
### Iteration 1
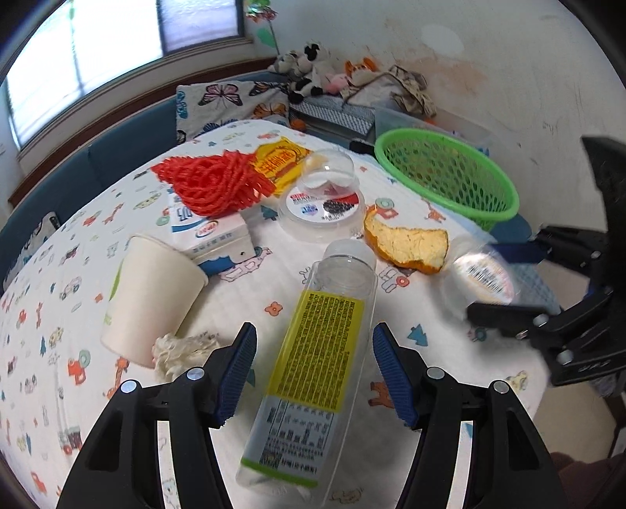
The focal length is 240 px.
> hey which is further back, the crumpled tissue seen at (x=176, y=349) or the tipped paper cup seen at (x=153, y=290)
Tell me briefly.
The tipped paper cup sits farther back.
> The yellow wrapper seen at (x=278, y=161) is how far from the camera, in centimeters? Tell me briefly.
27.8 centimeters, roughly.

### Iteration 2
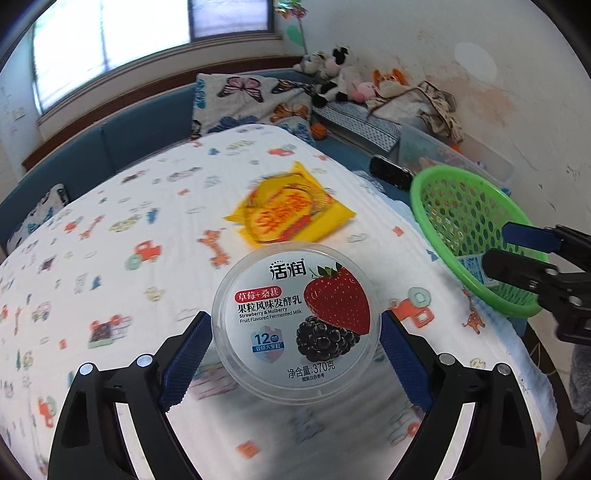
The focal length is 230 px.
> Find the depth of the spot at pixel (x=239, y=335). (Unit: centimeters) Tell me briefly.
I'd estimate 10.2 centimeters.
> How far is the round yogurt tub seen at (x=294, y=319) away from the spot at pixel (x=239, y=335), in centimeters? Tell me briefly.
They're about 2.8 centimeters apart.
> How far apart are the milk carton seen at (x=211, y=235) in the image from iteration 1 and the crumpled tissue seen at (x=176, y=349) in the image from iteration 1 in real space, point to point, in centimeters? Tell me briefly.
Estimated: 9.6 centimeters.
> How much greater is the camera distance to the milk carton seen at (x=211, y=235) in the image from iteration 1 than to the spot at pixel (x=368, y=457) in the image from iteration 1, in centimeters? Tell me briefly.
by 6.3 centimeters
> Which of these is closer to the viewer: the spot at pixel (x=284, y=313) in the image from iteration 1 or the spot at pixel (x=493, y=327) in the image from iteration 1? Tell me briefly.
The spot at pixel (x=493, y=327) in the image from iteration 1, by the look of it.
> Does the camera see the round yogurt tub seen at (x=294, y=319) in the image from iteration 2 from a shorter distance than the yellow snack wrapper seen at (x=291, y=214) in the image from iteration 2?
yes
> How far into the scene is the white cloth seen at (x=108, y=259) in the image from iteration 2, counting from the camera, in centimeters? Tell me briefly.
About 19.6 centimeters from the camera.
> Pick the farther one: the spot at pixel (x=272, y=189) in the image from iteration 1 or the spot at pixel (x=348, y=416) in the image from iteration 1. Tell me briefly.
The spot at pixel (x=272, y=189) in the image from iteration 1 is farther.
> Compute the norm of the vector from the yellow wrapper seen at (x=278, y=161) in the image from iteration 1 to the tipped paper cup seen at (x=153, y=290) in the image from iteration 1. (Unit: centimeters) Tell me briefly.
Close to 21.5 centimeters.
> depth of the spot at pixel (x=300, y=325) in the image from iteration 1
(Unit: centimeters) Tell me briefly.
Depth: 11.9 centimeters.
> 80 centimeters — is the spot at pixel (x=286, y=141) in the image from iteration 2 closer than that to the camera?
yes
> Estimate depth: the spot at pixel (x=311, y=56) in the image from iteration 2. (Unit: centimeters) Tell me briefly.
It's roughly 99.1 centimeters from the lens.
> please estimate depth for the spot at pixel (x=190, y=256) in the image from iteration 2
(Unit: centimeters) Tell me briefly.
Its depth is about 19.9 centimeters.
